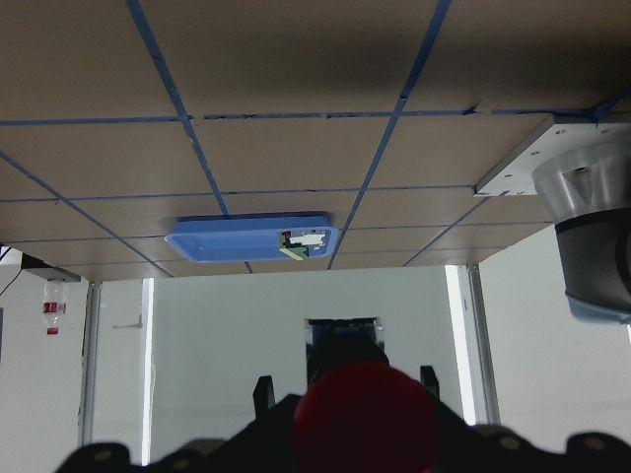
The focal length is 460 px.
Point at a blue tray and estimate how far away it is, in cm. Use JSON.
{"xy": [209, 243], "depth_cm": 103.5}
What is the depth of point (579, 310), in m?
0.625
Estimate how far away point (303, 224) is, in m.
0.861
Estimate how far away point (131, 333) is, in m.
2.417
